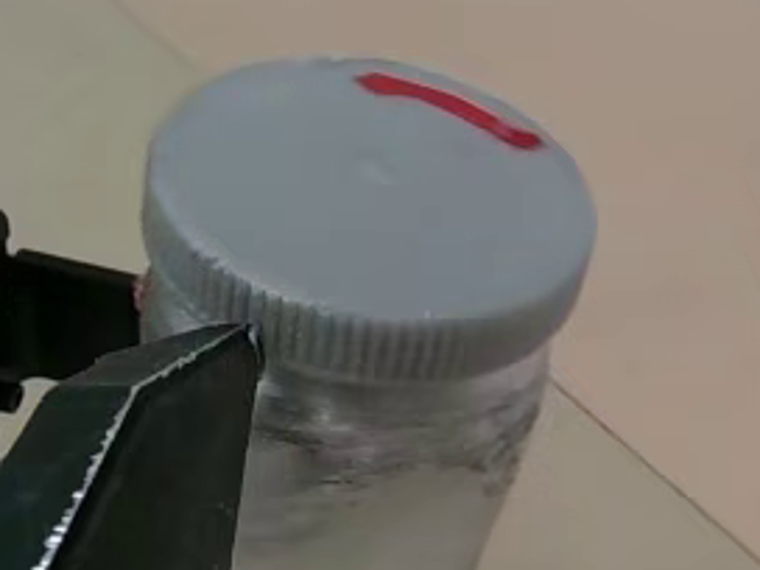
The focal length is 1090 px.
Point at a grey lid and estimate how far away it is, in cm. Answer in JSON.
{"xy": [370, 210], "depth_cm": 11.7}
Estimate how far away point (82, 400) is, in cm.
7.3
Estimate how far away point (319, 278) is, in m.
0.109
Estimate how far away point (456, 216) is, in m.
0.119
